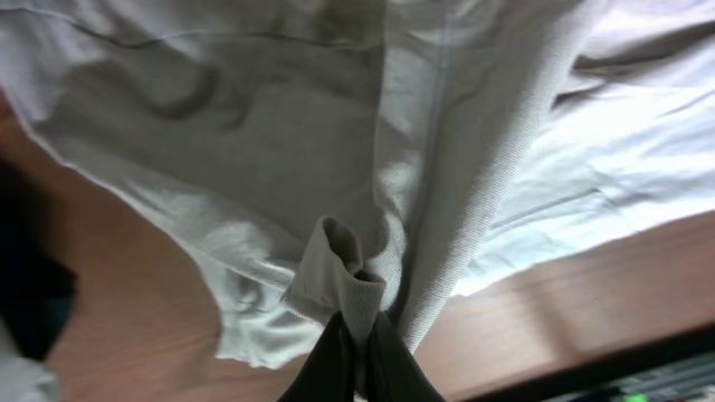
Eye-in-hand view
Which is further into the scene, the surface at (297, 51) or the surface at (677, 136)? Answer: The surface at (677, 136)
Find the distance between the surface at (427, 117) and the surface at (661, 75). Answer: 11.7 centimetres
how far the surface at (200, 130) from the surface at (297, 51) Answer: 6.5 centimetres
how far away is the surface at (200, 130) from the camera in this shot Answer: 18.8 centimetres
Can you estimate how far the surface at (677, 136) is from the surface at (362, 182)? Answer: 17.7 centimetres
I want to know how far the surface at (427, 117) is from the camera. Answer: 17.8 centimetres
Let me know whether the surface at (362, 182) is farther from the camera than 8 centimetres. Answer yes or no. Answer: Yes
